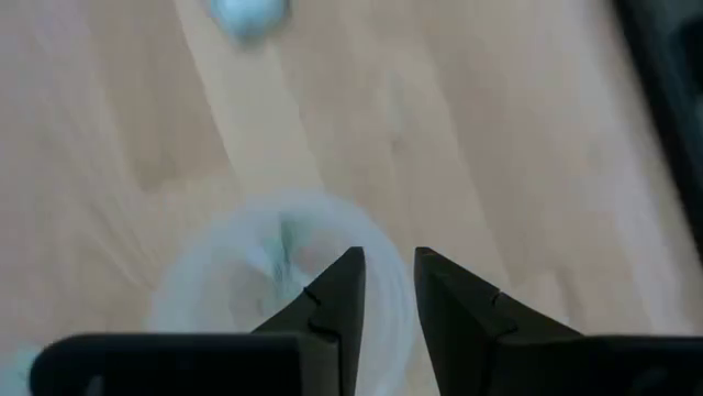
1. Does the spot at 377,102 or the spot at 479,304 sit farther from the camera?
spot at 377,102
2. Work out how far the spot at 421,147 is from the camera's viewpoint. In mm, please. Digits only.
229
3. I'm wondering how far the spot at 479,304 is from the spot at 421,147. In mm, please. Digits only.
170
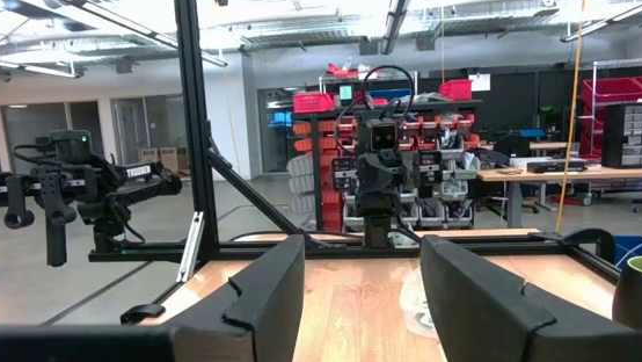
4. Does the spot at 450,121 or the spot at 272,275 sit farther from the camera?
spot at 450,121
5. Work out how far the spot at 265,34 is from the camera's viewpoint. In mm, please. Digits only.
5043
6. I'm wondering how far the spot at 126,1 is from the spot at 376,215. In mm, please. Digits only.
4272
